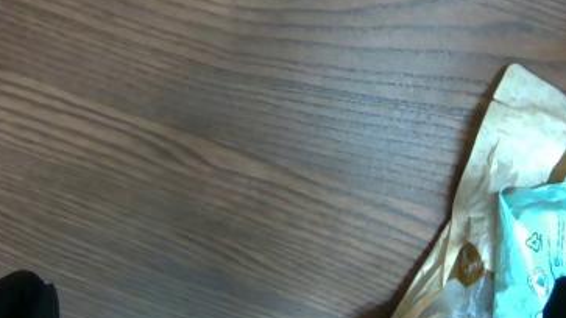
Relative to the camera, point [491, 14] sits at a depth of eleven inches.
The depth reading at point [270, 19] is eleven inches.
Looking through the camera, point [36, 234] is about twelve inches away.
